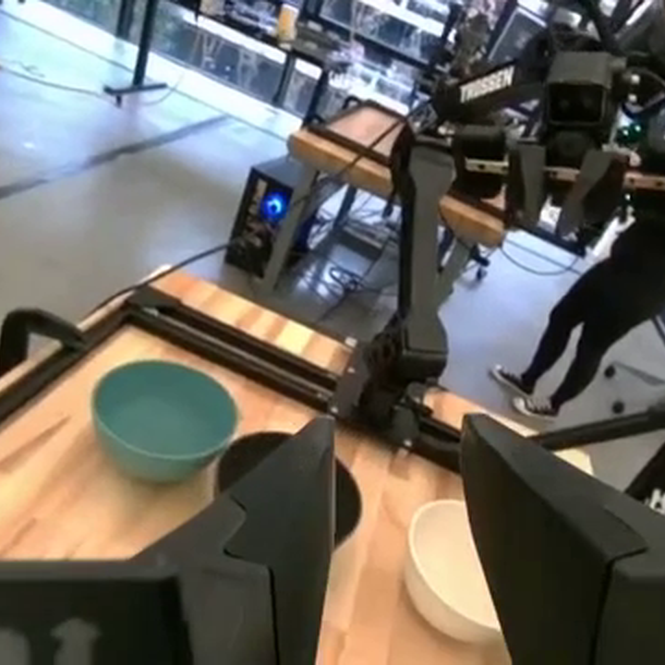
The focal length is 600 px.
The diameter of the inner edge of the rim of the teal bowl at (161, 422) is 13.7 cm.
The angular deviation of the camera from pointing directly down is 60°.
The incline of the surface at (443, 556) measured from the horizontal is 42°.
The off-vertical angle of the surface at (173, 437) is 69°.
